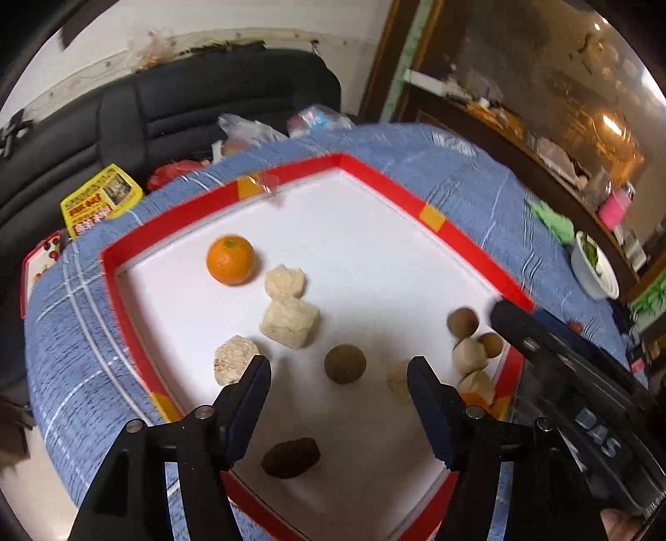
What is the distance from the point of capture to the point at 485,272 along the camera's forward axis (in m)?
0.22

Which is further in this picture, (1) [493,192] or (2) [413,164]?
(1) [493,192]

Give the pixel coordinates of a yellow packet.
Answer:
[100, 200]

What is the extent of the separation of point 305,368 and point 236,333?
0.05m

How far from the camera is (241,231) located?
190 mm

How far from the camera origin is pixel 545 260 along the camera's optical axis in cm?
30.2

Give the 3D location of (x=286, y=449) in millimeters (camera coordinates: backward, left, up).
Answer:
(-105, 23, -73)

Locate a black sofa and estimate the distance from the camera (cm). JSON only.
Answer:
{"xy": [167, 108], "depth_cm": 57.8}

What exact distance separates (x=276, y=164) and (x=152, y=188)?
528 mm

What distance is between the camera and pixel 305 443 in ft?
0.36

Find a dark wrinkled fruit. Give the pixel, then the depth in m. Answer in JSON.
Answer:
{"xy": [291, 457], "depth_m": 0.104}

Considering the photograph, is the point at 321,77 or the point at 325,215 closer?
the point at 325,215

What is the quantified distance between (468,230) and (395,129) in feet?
0.95

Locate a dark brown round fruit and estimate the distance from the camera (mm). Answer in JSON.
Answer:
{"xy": [344, 363], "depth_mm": 142}

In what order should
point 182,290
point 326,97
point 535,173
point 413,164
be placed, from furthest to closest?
point 326,97, point 535,173, point 413,164, point 182,290

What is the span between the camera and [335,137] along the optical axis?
0.33m

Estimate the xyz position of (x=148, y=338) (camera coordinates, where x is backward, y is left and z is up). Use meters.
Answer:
(-0.127, 0.116, -0.026)

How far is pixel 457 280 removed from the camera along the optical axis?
8.51 inches

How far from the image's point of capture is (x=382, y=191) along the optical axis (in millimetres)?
253

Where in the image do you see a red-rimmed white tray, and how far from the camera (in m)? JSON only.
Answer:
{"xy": [433, 219], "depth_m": 0.231}

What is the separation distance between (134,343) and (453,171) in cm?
48.4

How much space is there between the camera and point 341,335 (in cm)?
16.1
